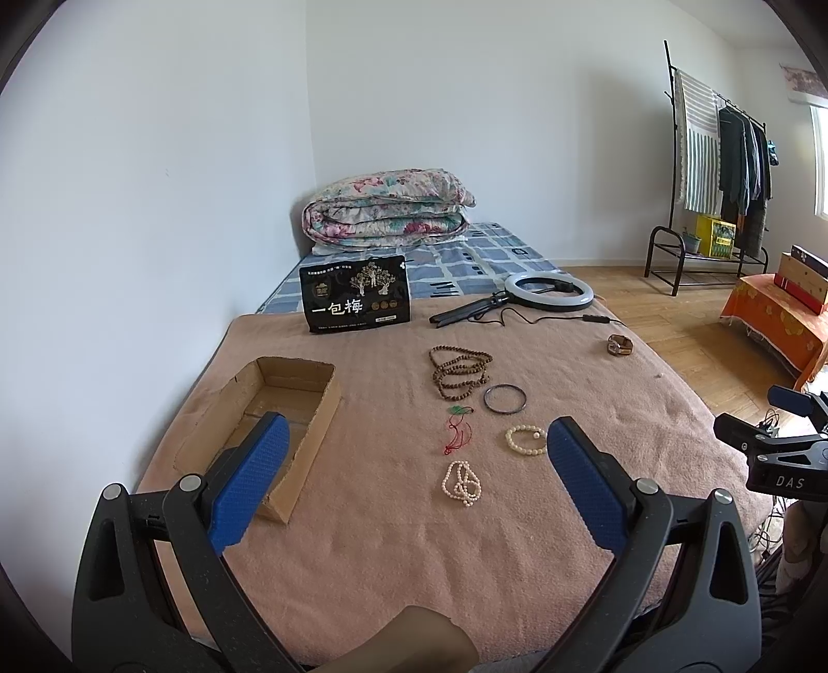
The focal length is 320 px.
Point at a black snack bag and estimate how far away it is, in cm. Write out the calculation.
Pixel: (356, 302)
Opposite edges: (301, 301), (408, 288)
Size in pixels = sqrt((408 - 301)^2 + (301 - 288)^2) = 108 px
Real size ≈ 23.9 cm
Distance from the camera = focal length * real size / size in pixels = 320 * 23.9 / 108 = 70.8 cm
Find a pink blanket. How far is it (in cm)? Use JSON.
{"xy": [414, 544], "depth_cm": 29.1}
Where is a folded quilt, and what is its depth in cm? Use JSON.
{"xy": [386, 209], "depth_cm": 128.8}
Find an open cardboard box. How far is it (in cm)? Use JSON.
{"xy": [297, 398], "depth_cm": 50.3}
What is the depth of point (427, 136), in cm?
155.0
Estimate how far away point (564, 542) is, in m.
0.265
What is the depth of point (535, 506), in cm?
31.5
